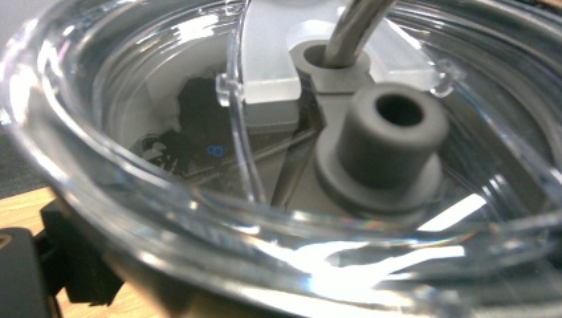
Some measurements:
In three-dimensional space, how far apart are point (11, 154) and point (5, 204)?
Straight line: 123.5 cm.

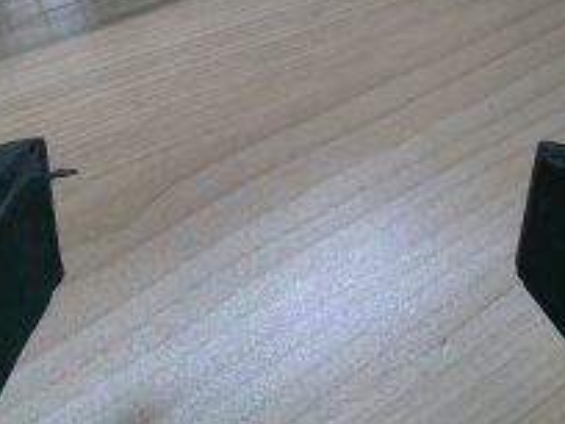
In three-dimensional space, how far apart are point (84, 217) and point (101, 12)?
Straight line: 8.6 cm.

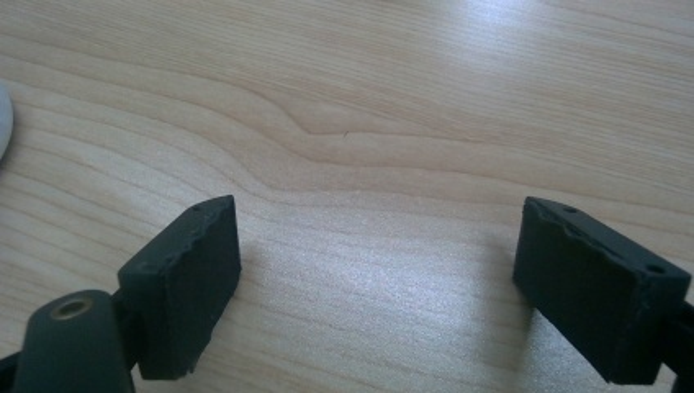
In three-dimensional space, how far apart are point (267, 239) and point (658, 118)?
Straight line: 15.0 cm.

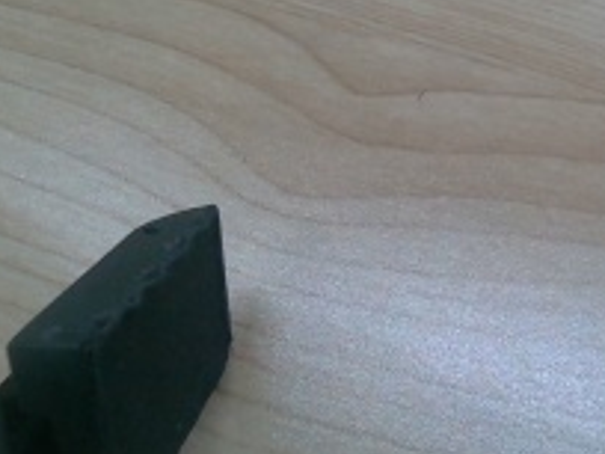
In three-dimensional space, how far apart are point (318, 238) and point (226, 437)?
Straight line: 3.6 cm.

